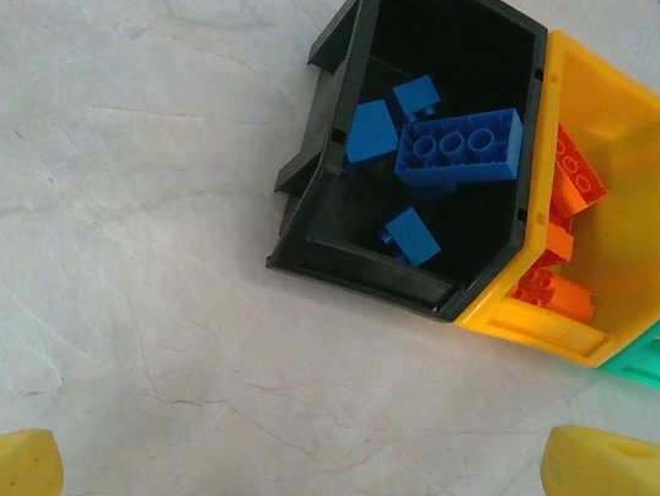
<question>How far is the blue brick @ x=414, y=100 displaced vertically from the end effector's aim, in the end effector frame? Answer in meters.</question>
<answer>up by 0.037 metres</answer>
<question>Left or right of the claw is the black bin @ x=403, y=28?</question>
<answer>right</answer>
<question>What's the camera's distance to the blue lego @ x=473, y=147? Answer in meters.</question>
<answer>0.259 metres</answer>
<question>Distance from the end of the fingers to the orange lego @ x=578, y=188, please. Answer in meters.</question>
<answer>0.322 metres</answer>
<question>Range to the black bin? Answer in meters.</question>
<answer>0.300 metres</answer>
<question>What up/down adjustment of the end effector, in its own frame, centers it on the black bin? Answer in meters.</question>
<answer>up by 0.077 metres</answer>
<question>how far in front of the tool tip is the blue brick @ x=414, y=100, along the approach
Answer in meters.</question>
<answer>0.245 metres</answer>
